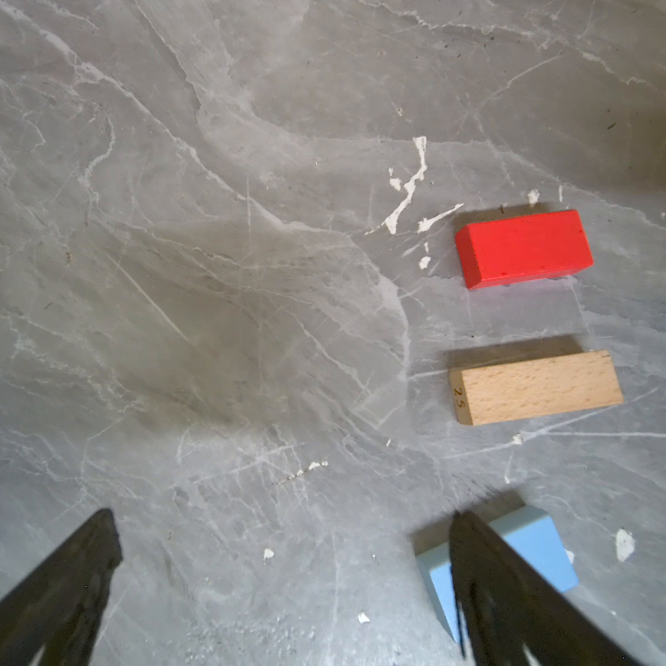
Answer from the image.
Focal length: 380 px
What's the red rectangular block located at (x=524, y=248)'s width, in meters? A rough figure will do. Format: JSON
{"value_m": 0.03}
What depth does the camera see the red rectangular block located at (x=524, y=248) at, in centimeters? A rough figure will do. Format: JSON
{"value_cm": 19}
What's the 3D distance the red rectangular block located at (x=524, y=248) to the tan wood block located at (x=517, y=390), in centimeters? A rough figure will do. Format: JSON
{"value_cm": 7}
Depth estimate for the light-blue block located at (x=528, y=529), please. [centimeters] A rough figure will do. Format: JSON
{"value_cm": 16}
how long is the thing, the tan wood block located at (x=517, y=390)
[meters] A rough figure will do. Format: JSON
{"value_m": 0.08}
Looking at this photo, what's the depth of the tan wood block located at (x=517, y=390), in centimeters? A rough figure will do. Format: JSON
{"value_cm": 18}
